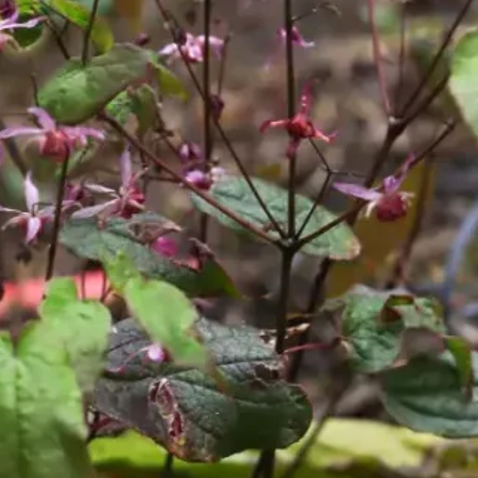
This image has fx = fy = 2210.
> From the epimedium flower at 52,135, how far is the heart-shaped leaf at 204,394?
78 mm
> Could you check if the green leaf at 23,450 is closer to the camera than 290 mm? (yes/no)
No
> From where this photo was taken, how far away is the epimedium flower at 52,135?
526 mm
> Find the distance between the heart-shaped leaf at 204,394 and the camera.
549 mm
